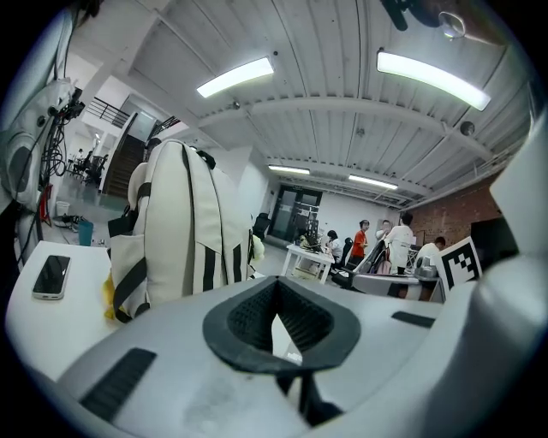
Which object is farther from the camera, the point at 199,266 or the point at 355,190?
the point at 355,190

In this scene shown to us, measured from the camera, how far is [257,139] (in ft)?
9.89

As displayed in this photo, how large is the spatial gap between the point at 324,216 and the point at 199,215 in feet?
15.11

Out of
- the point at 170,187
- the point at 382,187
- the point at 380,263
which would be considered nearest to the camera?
the point at 170,187

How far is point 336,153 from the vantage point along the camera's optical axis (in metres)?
2.67

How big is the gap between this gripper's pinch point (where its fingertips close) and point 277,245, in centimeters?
472.5

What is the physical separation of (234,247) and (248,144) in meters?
3.76

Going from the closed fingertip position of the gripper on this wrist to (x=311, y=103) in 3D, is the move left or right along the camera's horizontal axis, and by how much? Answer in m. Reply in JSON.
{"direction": "right", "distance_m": 0.494}

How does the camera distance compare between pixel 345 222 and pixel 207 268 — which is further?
pixel 345 222

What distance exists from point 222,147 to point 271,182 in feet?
6.72

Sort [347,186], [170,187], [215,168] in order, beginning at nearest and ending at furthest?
[170,187]
[215,168]
[347,186]

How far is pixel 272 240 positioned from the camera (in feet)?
15.73

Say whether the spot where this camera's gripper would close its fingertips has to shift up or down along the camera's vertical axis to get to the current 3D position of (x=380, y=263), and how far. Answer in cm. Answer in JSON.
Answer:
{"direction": "down", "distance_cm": 60.0}

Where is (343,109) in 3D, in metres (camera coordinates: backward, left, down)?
(-1.321, -0.916, -1.419)

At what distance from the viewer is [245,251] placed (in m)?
0.34

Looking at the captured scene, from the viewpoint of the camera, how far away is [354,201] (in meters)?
4.17

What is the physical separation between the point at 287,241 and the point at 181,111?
491.2 cm

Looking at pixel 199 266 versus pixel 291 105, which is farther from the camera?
pixel 291 105

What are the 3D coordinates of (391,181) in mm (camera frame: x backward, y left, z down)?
(-2563, -2948, -856)

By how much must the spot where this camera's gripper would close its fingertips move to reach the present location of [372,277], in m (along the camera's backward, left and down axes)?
(-0.044, -0.135, 0.039)

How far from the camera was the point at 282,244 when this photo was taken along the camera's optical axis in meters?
4.67

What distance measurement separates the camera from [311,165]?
3447 millimetres

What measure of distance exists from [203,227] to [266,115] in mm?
2736

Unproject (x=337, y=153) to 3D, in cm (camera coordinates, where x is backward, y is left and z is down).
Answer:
(-266.5, -145.0, -144.4)

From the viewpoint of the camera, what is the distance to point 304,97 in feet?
4.84

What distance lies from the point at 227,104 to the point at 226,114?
0.19 m

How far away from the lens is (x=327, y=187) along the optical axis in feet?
14.19
